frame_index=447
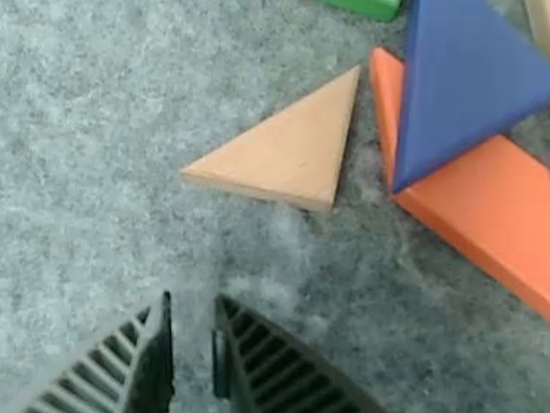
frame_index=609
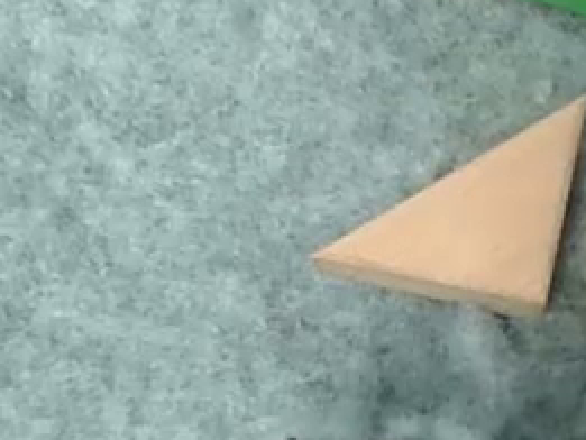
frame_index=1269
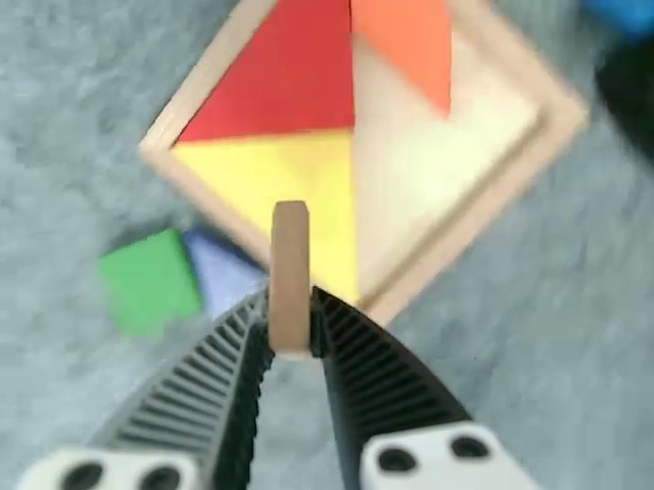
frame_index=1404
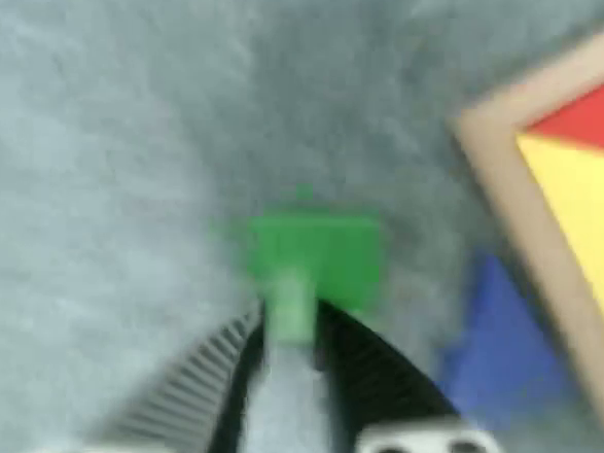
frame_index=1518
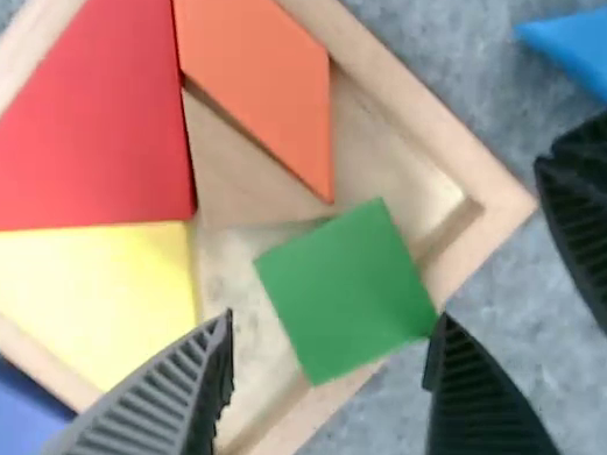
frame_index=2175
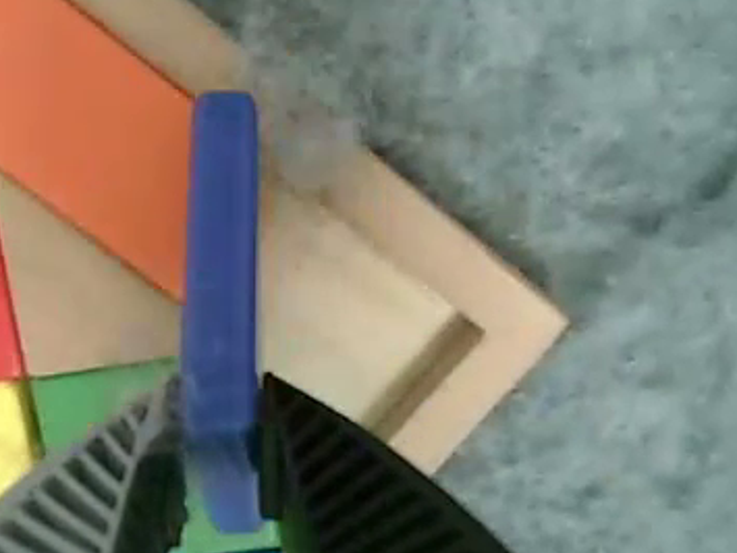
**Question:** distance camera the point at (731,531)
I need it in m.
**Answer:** 0.173 m

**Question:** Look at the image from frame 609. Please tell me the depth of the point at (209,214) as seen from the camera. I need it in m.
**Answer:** 0.166 m

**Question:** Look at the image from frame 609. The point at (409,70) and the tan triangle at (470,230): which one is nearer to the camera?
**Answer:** the tan triangle at (470,230)

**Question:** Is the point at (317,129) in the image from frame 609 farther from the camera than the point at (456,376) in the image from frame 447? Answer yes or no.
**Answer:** yes

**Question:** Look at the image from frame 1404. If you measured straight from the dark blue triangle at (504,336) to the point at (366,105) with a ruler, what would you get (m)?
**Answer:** 0.071 m

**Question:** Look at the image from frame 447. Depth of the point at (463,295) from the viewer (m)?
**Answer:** 0.150 m

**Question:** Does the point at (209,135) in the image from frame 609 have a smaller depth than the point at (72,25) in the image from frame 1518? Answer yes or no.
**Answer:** no

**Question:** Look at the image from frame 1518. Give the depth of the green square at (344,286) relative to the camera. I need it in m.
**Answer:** 0.128 m

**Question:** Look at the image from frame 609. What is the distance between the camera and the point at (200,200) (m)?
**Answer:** 0.167 m

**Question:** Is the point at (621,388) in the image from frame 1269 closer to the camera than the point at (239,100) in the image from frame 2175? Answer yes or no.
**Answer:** no

